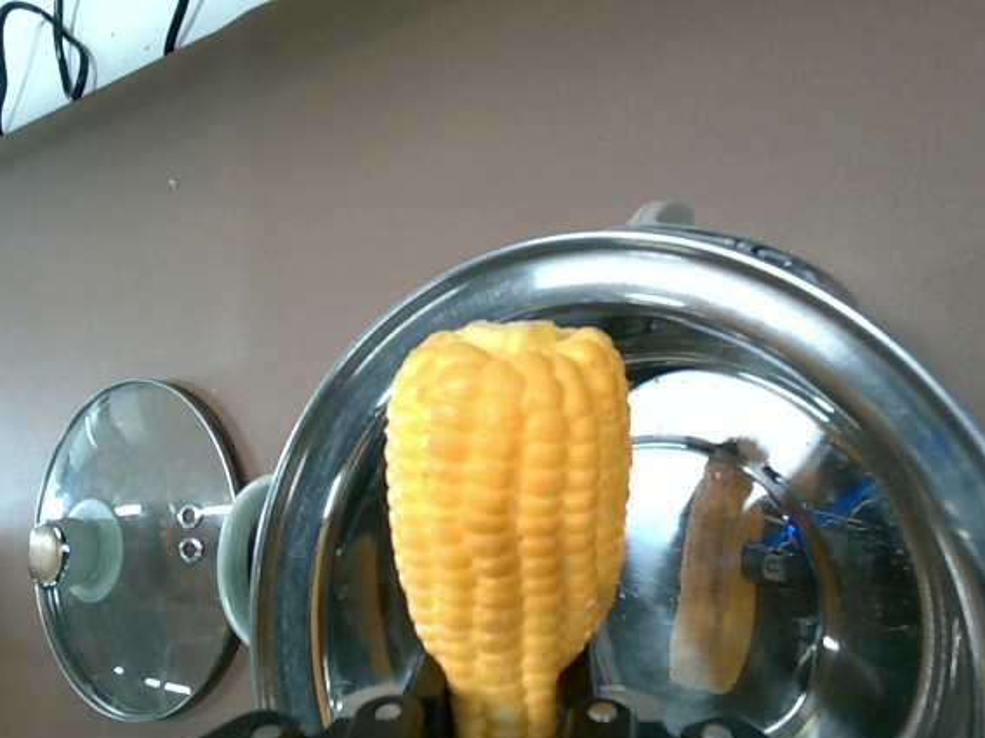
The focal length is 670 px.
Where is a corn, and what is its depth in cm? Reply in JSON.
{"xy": [508, 415], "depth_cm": 11.2}
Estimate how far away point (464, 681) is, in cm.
12.9
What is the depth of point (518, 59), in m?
0.36
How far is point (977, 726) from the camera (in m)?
0.15
